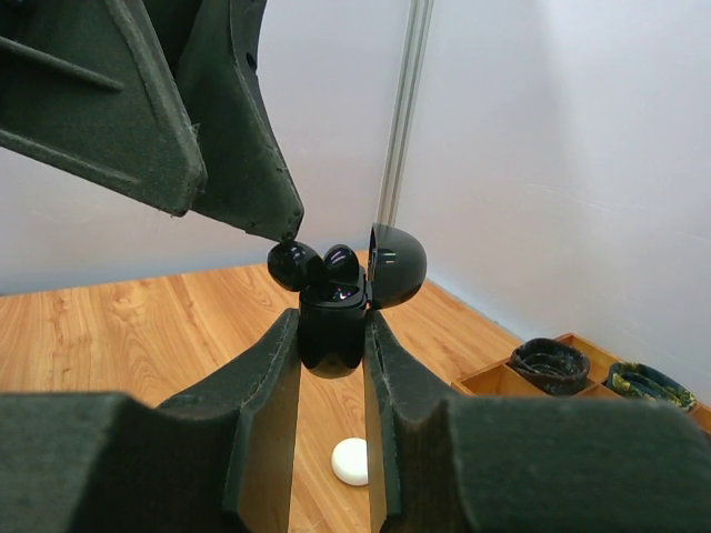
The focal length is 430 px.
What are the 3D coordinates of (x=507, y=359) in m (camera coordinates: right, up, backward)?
(0.202, -0.125, -0.563)

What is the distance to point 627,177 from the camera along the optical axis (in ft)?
1.877

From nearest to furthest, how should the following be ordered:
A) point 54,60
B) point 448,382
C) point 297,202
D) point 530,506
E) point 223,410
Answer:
point 530,506, point 223,410, point 54,60, point 297,202, point 448,382

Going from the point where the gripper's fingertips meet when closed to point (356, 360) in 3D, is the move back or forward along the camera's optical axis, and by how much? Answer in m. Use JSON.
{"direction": "back", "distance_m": 0.023}

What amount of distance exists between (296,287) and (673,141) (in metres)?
0.588

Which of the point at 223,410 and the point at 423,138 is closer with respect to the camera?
the point at 223,410

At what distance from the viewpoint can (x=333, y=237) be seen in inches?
37.51

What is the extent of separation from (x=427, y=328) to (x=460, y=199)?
0.877 ft

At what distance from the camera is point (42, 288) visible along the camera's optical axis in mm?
684

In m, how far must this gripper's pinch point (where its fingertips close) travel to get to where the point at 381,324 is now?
0.028

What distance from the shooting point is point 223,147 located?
150 millimetres

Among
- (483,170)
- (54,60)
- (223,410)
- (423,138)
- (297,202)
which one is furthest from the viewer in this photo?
(423,138)

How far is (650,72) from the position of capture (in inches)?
21.00

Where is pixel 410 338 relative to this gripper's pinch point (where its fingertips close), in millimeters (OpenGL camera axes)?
(97, -96, -521)

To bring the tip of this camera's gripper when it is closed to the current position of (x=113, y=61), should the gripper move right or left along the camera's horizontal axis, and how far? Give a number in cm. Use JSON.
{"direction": "left", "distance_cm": 5.3}

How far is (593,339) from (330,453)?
434 mm

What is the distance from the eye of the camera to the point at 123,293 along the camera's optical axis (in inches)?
26.85

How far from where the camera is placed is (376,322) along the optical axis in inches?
5.04

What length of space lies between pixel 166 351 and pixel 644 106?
693 millimetres

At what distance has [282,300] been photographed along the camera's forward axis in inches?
28.68

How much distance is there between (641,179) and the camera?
1.828 ft

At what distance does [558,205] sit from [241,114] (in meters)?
0.621

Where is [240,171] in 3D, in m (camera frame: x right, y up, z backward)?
(-0.038, 0.031, -0.146)

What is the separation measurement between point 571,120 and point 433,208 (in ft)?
1.034

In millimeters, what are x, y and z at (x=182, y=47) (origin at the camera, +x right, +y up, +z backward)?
(-64, 81, -161)

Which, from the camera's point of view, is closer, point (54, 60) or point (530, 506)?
point (530, 506)
